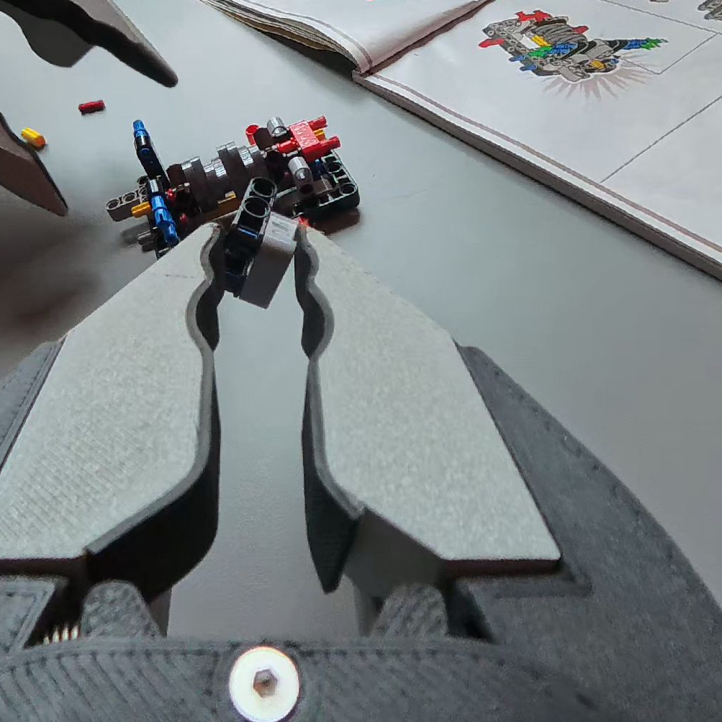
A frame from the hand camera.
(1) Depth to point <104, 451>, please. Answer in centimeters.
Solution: 7.3 cm.
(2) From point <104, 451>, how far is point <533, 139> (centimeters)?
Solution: 22.7 cm.
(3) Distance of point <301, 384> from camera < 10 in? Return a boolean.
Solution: True
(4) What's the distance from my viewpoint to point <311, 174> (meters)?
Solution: 0.224 m.
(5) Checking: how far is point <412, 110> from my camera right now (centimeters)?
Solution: 26.9 cm.
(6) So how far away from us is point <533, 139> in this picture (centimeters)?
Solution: 24.6 cm.
